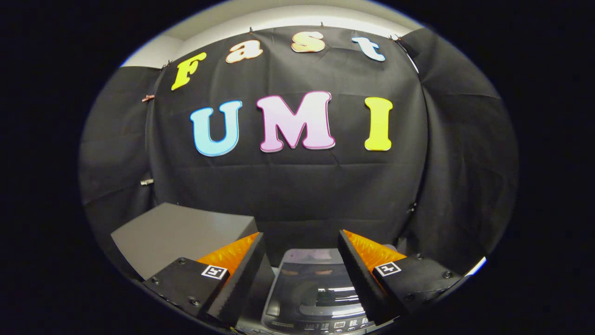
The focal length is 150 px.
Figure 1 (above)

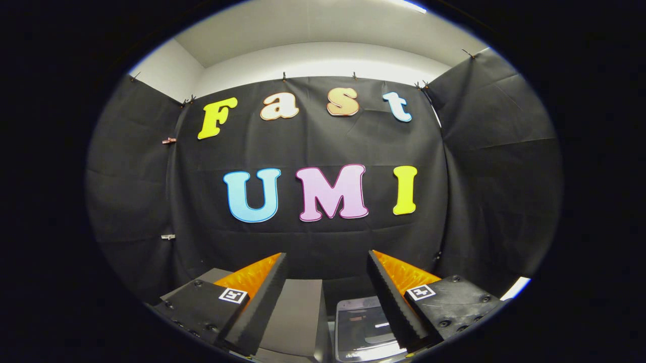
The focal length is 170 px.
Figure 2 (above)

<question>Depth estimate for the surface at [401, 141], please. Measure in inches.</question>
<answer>35.4</answer>
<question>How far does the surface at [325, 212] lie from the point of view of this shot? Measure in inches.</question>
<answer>32.8</answer>
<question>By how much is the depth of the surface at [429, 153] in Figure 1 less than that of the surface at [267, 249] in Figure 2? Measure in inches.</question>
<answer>7.5</answer>
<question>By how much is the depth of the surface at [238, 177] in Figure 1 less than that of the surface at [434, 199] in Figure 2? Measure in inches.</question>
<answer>5.2</answer>
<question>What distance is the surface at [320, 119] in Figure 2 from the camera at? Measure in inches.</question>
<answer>35.4</answer>
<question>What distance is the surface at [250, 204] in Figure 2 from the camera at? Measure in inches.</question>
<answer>33.1</answer>
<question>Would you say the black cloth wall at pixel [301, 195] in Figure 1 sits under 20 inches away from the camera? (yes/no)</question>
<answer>No</answer>
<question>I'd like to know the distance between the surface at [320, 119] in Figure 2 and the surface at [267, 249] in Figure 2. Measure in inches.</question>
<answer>35.6</answer>
